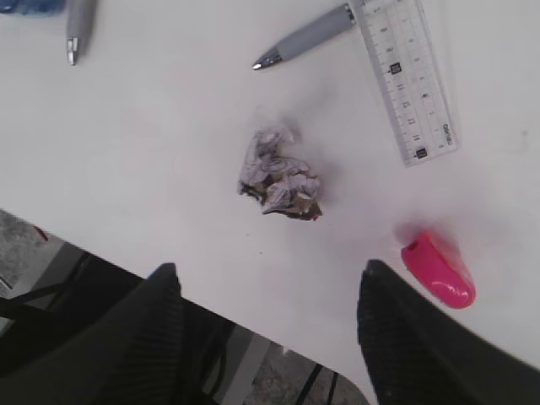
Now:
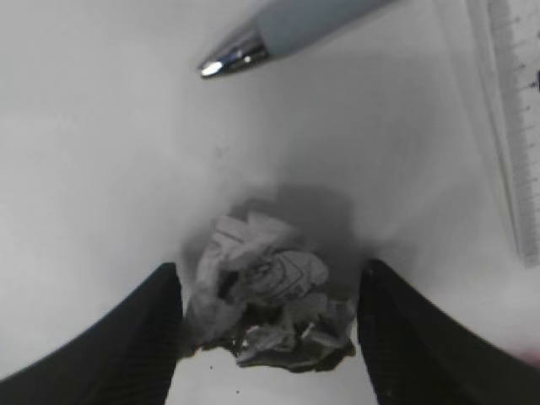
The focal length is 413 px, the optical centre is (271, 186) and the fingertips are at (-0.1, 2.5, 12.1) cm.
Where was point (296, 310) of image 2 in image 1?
[291, 182]
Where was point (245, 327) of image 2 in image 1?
[266, 187]
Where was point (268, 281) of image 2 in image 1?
[278, 166]
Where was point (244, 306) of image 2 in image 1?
[266, 174]
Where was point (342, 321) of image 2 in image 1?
[313, 189]
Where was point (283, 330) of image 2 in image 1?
[285, 186]
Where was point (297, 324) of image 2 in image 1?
[291, 190]
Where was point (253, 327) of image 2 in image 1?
[271, 185]
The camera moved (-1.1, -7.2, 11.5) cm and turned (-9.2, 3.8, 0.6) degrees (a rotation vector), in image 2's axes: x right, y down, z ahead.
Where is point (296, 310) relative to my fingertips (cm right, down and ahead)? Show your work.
Same point in image 1: (291, 182)
Lens distortion: small
Without the rotation = (291, 182) rotated by (9.2, -3.8, -0.6) degrees = (263, 115)
Disparity in y = 115 - 310 = -195 px
Pixels from centre = 115 - 186 = -71 px
Depth = (focal length * move down - pixels from centre * move ahead) / disparity = (413 * (-7.2) - (-71) * 11.5) / (-195) = (-2973.6 - (-816.5)) / (-195) = -2157.1 / (-195) = 11.1 cm
Right of the camera = (x - centre x) * depth / focal length = (296 - 271) * 11.1 / 413 = 0.7 cm
Down from the camera = (y - centre y) * depth / focal length = (310 - 186) * 11.1 / 413 = 3.3 cm
From the fingertips = (right, down, depth) - fingertips = (0.7, 3.3, 11.1) - (-0.1, 2.5, 12.1) = (0.8, 0.8, -1.0) cm
Between the fingers? yes
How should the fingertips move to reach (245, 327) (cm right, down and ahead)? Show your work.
Same point in image 1: (266, 187)
Lens distortion: small
Without the rotation = (266, 187) rotated by (9.2, -3.8, -0.6) degrees = (238, 120)
Disparity in y = 120 - 327 = -207 px
Pixels from centre = 120 - 186 = -66 px
Depth = (focal length * move down - pixels from centre * move ahead) / disparity = (413 * (-7.2) - (-66) * 11.5) / (-207) = (-2973.6 - (-759)) / (-207) = -2214.6 / (-207) = 10.7 cm
Right of the camera = (x - centre x) * depth / focal length = (245 - 271) * 10.7 / 413 = -0.7 cm
Down from the camera = (y - centre y) * depth / focal length = (327 - 186) * 10.7 / 413 = 3.7 cm
From the fingertips = (right, down, depth) - fingertips = (-0.7, 3.7, 10.7) - (-0.1, 2.5, 12.1) = (-0.6, 1.2, -1.4) cm
Between the fingers? yes
